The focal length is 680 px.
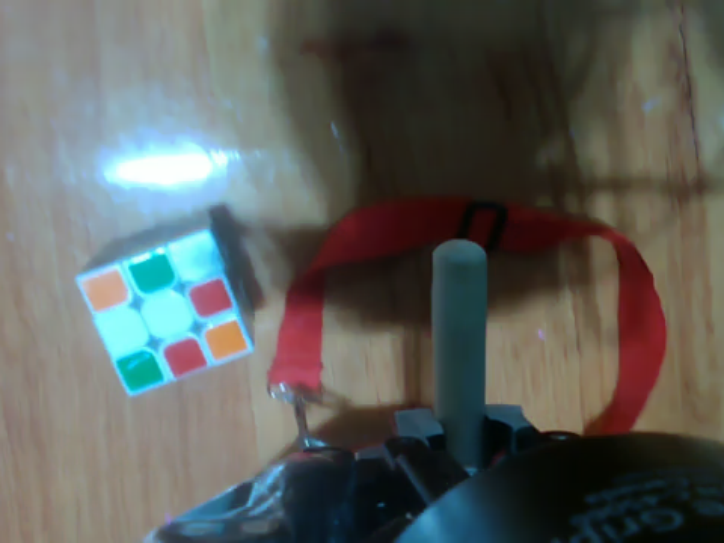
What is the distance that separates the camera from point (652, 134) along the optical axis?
13.65 inches

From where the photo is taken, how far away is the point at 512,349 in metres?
0.361

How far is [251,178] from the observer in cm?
31.8

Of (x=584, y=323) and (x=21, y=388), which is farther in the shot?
(x=584, y=323)

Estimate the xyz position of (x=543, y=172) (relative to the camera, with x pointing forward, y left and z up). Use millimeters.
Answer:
(342, -90, 49)

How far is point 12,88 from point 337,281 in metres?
0.168

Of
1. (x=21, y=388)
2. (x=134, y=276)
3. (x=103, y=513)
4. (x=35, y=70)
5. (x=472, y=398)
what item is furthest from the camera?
(x=103, y=513)

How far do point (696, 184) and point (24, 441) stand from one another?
14.13 inches

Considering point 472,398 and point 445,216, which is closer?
point 472,398

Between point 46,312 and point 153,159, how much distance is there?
0.088 m

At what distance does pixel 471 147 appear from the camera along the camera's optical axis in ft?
1.091

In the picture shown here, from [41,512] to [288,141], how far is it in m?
0.223

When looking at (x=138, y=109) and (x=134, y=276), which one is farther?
(x=138, y=109)

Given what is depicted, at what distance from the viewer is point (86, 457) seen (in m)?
0.336

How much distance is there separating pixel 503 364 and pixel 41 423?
23.4cm

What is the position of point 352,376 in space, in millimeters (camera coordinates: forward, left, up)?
(349, 5, -54)

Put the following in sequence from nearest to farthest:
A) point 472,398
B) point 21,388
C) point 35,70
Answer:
point 472,398 → point 35,70 → point 21,388

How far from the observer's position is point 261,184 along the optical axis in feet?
1.048

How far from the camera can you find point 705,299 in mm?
374

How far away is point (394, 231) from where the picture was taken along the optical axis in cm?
32.2

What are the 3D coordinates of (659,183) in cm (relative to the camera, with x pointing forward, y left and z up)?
(35.3, -15.1, 4.5)

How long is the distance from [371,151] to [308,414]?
137 millimetres

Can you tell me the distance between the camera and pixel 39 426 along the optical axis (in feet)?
1.076
